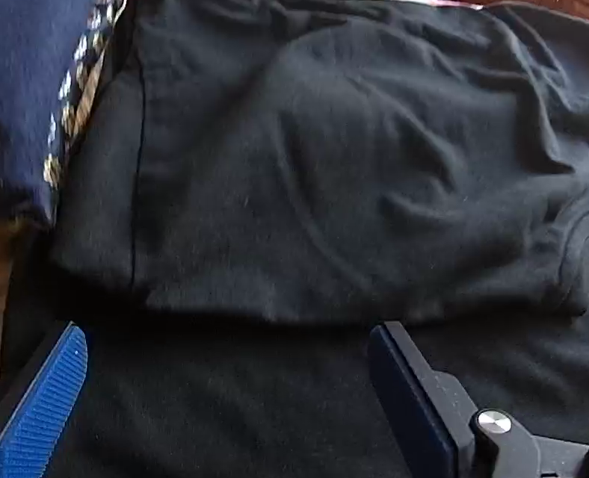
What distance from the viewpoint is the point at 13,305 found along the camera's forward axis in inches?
4.61

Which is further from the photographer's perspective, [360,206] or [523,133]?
[523,133]

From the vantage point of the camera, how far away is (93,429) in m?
0.11

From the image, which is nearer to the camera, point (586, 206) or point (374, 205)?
point (374, 205)

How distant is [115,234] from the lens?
0.408 ft

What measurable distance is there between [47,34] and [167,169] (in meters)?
0.06

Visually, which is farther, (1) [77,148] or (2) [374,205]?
(2) [374,205]

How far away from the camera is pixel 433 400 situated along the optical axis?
82 millimetres

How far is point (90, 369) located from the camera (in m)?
0.12

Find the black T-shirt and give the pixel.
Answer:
(313, 130)

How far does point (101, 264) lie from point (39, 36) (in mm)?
62

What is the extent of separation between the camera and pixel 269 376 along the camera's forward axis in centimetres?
12.8

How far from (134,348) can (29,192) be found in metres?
0.06

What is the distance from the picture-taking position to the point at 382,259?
0.15 meters

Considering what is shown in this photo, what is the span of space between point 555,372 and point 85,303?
0.524 feet

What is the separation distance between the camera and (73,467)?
102mm

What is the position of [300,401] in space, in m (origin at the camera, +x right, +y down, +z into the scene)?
(0.002, 0.046, 0.125)

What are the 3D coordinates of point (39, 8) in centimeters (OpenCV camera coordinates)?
(-6.2, -5.8, 9.3)
